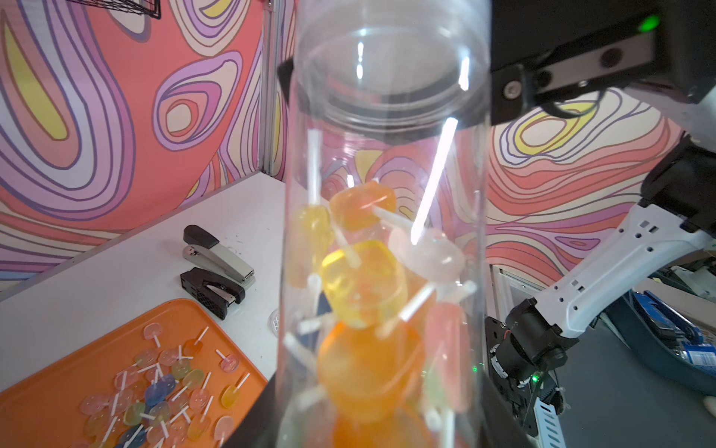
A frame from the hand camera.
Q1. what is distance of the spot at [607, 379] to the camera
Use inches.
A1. 20.5 inches.

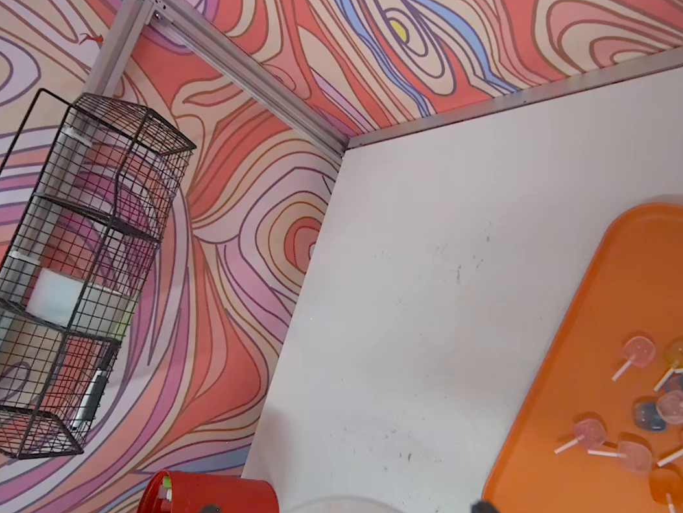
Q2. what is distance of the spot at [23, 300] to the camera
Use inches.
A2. 21.3 inches.

